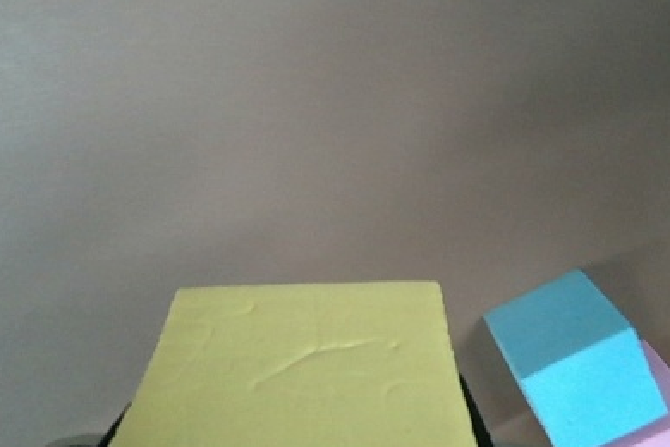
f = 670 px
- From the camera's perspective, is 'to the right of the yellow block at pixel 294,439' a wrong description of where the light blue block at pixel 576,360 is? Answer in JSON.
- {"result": "no"}
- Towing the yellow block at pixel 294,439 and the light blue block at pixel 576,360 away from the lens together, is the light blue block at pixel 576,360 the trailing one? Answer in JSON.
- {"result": "no"}
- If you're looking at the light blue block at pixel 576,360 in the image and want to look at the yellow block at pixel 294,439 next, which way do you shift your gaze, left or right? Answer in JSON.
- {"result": "left"}
